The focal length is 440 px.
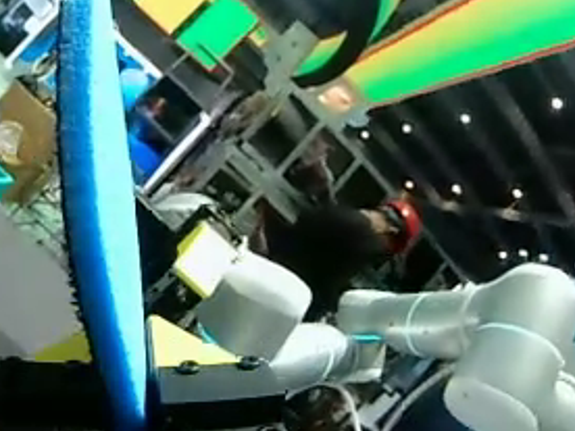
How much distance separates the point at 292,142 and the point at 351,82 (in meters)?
4.91

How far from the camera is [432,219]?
7529 millimetres

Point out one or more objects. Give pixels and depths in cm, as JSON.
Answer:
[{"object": "blue insole", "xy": [96, 246], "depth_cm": 6.2}]

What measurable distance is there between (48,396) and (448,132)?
7.39m

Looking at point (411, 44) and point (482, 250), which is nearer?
point (411, 44)

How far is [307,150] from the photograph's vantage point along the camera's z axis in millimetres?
2422

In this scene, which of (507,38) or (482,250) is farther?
(482,250)

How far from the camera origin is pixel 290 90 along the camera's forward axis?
235.7 centimetres

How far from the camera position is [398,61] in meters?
5.85

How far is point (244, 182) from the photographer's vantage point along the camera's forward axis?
241.0 centimetres

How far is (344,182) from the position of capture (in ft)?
8.28

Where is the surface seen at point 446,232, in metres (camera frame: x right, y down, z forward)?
(2.867, 0.358, 7.500)

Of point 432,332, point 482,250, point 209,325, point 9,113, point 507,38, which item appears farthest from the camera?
point 482,250

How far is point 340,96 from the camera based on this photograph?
282.39 inches

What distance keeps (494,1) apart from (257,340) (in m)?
5.00

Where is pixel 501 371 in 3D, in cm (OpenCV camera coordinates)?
(23.1, 16.2, 40.0)

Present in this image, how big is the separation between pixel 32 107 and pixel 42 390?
127.08 inches

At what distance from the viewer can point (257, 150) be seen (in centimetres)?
238.4
